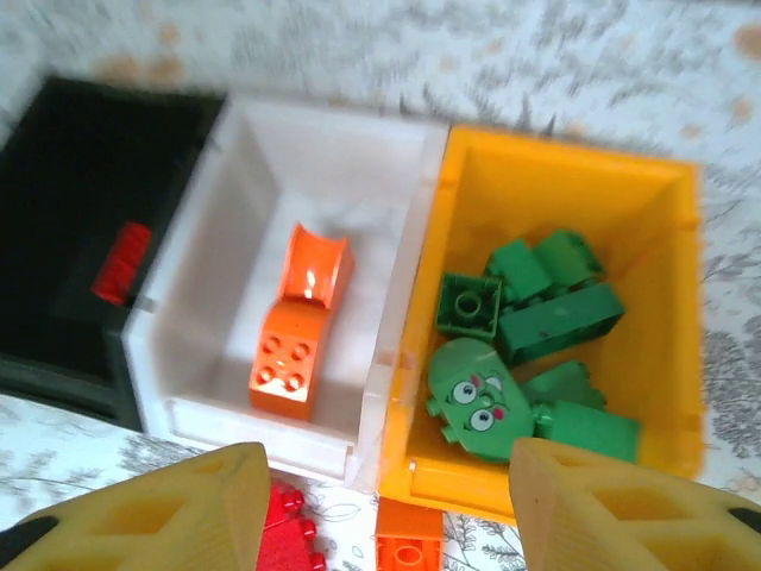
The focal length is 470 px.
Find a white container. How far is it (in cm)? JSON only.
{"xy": [350, 173], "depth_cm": 27.7}
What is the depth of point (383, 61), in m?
0.360
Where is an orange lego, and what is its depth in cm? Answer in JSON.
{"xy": [408, 529], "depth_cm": 21.3}
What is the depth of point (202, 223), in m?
0.230
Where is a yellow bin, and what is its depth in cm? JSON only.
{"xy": [508, 187], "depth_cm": 24.7}
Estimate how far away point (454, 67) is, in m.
0.352
